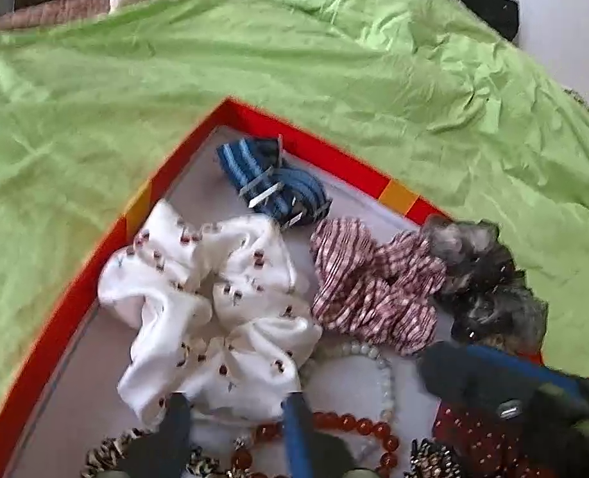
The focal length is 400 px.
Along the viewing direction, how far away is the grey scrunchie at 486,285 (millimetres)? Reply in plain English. The z-distance from the camera to the grey scrunchie at 486,285 is 223 mm.
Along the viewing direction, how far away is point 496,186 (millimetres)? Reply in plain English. The z-distance from the camera to point 496,186 is 475 mm.
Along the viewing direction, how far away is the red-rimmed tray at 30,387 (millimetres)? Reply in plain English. The z-distance from the camera to the red-rimmed tray at 30,387 is 100 mm.
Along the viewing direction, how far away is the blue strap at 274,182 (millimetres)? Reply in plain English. The z-distance from the camera to the blue strap at 274,182 is 201 mm.
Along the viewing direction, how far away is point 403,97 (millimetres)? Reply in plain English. The z-distance from the camera to point 403,97 is 457 mm.
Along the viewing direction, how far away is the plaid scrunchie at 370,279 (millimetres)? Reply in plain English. The z-distance from the camera to the plaid scrunchie at 370,279 is 181 mm.
